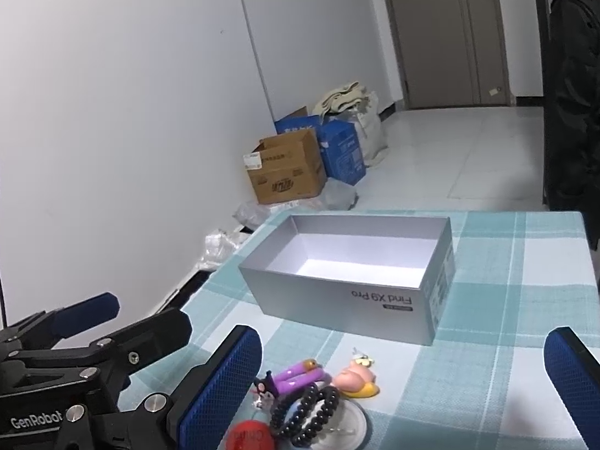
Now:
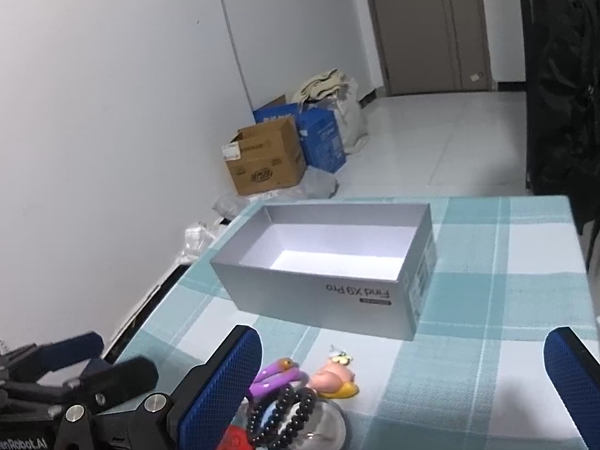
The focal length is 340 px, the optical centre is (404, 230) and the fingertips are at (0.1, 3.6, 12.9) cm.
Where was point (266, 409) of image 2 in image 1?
[290, 405]
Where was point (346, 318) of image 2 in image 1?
[370, 323]
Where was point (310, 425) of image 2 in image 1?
[333, 421]
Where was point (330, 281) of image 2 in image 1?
[355, 287]
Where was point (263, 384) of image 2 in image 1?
[289, 382]
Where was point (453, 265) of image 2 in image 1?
[470, 276]
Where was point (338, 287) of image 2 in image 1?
[363, 293]
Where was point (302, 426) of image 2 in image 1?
[326, 421]
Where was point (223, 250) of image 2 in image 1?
[251, 256]
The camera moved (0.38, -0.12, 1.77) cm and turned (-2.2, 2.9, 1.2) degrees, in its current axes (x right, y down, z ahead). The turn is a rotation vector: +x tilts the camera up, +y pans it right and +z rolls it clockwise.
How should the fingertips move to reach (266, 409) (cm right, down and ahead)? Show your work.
Same point in image 1: (290, 405)
Lens distortion: too large to triangulate
Depth by eye ≈ 18.2 cm
Right of the camera ≈ -8.8 cm
Down from the camera ≈ 11.4 cm
Offset = (right, down, depth) − fingertips = (-8.8, 11.4, 18.2) − (0.1, 3.6, 12.9) = (-8.9, 7.8, 5.3) cm
If I closed now, would that point be between the fingertips? no
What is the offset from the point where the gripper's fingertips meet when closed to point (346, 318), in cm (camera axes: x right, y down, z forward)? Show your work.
Same point in image 1: (370, 323)
Lens distortion: small
Corrected for the turn = (370, 323) rotated by (2.2, -2.9, -1.2) degrees = (355, 311)
Parallax in x = 355 − 346 = 9 px, too small to triangulate
Depth by eye ≈ 25.2 cm
Right of the camera ≈ -4.4 cm
Down from the camera ≈ 6.8 cm
Offset = (right, down, depth) − fingertips = (-4.4, 6.8, 25.2) − (0.1, 3.6, 12.9) = (-4.5, 3.2, 12.3) cm
If I closed now, would that point be between the fingertips? no
